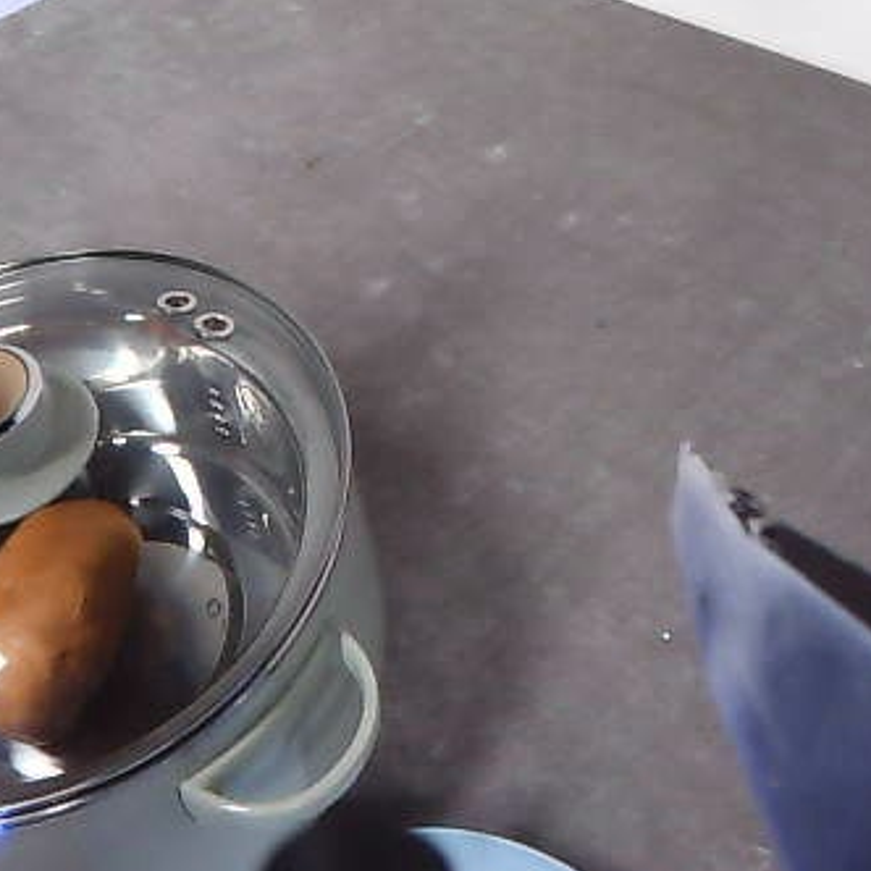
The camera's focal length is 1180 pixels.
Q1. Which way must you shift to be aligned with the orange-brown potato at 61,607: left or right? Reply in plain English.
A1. Left for the orange-brown potato at 61,607.

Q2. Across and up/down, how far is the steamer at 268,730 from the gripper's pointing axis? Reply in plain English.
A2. The in-plane displacement from the gripper axis to the steamer at 268,730 amounts to 0.022 metres left and 0.199 metres down.

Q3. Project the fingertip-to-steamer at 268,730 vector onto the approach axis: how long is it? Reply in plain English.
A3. It's 0.186 metres.

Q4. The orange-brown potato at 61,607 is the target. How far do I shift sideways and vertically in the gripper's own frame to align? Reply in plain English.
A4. It's 0.101 metres left and 0.197 metres down in the gripper's frame.

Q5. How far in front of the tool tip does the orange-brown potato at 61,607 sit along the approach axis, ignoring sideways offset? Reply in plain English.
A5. Close to 0.247 metres.

